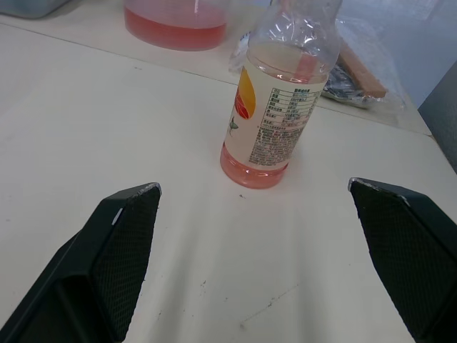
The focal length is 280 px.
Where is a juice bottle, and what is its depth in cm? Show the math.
Location: (294, 42)
Endpoints: (239, 80), (317, 99)
Apparent span = √((317 − 239)² + (99 − 80)²) = 80 px
Real span ≈ 5.7 cm
Distance from the camera = focal length × real span / apparent span = 280 × 5.7 / 80 = 19.9 cm
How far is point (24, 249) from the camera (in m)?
0.172
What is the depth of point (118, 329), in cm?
6.6
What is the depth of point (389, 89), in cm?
39.2
